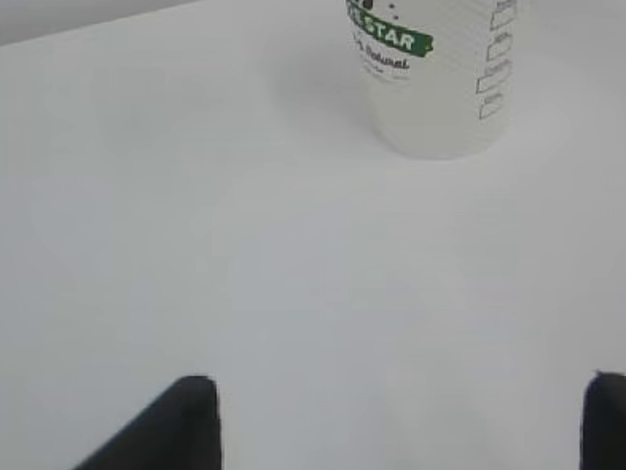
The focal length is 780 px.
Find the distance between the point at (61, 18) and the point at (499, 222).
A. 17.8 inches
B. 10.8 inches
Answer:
B. 10.8 inches
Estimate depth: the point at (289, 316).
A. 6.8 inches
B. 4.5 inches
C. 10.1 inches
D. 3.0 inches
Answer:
C. 10.1 inches
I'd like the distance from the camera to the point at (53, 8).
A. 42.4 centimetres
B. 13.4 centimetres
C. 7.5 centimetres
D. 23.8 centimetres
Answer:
A. 42.4 centimetres
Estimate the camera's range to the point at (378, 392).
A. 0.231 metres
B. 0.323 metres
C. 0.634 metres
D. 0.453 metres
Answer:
A. 0.231 metres
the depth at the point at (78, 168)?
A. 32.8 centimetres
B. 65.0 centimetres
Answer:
A. 32.8 centimetres
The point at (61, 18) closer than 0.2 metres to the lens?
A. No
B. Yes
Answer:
A. No
